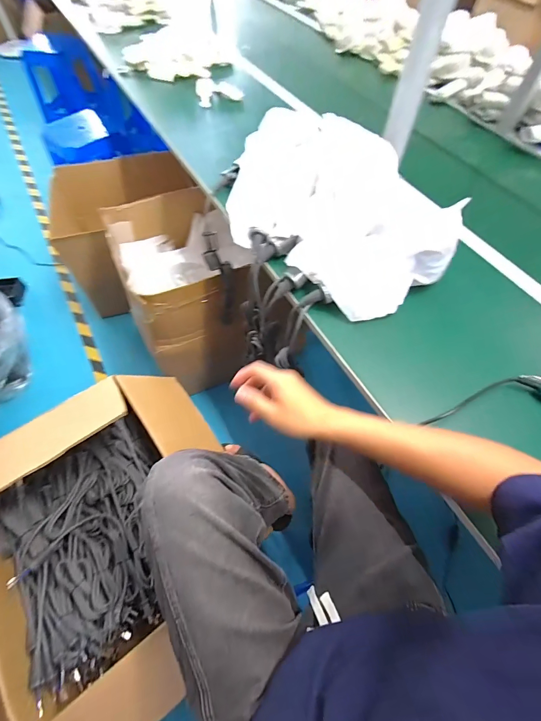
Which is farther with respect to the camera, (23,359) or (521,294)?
(23,359)

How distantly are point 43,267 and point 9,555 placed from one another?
1.425 meters

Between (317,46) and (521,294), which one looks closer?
(521,294)

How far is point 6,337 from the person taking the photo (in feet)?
3.878

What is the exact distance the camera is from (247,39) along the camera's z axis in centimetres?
118.6

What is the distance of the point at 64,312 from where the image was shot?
1676 millimetres

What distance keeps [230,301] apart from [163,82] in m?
0.748

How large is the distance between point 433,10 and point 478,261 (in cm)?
43.8

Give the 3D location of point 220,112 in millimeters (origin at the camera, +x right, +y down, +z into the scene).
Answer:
(-150, -740, 991)

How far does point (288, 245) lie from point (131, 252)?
2.057 feet

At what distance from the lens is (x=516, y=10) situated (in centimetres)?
177.5

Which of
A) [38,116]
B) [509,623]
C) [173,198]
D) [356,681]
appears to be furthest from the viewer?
[38,116]

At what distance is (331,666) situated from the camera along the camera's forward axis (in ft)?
1.305

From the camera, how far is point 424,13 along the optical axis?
0.583 meters

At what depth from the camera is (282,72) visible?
3.491ft

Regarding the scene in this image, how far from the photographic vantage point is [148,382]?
0.843 meters

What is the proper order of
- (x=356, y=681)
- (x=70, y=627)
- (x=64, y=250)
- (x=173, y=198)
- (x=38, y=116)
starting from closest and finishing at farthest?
(x=356, y=681)
(x=70, y=627)
(x=173, y=198)
(x=64, y=250)
(x=38, y=116)

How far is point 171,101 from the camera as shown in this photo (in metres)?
1.021

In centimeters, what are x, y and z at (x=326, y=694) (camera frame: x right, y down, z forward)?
(6.3, 37.5, 37.3)

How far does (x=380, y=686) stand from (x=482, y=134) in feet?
4.088

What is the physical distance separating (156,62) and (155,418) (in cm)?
110.2

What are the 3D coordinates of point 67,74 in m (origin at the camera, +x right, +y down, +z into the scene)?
(-1.159, -1.627, 1.895)

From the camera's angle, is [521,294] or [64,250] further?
[64,250]
